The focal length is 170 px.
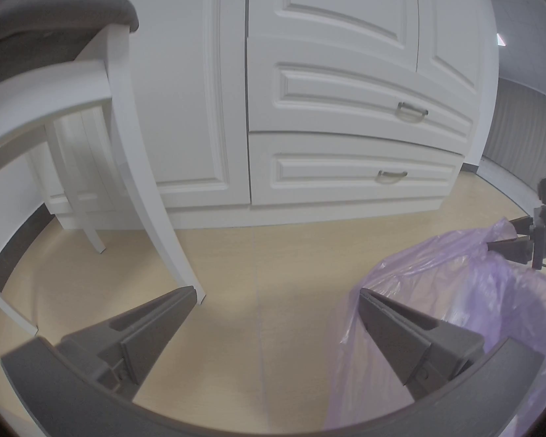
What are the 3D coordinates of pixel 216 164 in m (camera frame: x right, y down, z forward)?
(-0.125, -0.118, 0.353)

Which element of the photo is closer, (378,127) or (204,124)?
(204,124)

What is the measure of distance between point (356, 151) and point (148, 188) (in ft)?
1.376

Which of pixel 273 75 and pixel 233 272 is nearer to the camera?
pixel 273 75

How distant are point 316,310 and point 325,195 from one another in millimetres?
283

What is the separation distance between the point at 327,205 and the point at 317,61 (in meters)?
0.356

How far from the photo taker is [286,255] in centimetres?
41.4

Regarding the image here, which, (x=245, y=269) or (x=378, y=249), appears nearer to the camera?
(x=245, y=269)

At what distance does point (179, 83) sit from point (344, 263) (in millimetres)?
525

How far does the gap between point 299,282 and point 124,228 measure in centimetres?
55.2

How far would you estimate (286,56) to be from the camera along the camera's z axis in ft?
0.750

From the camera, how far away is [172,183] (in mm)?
368

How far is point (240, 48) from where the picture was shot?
0.701ft

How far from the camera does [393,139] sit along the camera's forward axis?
0.350m

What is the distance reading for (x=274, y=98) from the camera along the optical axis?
0.278 meters

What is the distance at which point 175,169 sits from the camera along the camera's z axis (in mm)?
346

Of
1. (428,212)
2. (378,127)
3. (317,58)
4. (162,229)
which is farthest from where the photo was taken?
(428,212)

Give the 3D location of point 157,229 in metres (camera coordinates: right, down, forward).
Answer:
(-0.139, 0.015, 0.182)

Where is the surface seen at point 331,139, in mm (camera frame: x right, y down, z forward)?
(132, -175, 345)

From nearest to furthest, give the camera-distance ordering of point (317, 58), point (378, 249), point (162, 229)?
point (162, 229), point (317, 58), point (378, 249)

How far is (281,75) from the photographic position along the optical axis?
251 millimetres

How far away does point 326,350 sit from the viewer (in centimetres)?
24.5

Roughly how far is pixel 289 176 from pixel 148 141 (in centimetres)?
33.4
